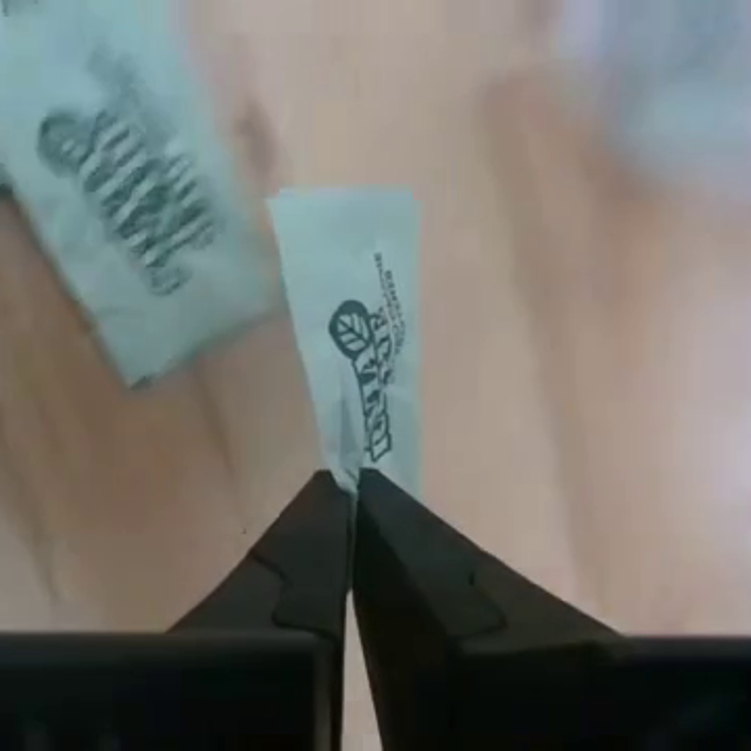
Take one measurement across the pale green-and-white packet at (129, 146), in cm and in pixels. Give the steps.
Physical size ≈ 3.7 cm
Edge pixels: (24, 203), (210, 103)
Apparent size = √((210 - 24)² + (203 - 103)²) = 211 px
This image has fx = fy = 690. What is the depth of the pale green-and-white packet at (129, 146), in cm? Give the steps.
Distance = focal length · physical size / apparent size = 690 · 3.7 / 211 = 12.1 cm
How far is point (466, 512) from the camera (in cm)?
15.6
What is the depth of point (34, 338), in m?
0.117
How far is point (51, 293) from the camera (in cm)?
11.7
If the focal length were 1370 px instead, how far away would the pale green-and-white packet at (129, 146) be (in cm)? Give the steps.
Distance = focal length · physical size / apparent size = 1370 · 3.7 / 211 = 24.0 cm
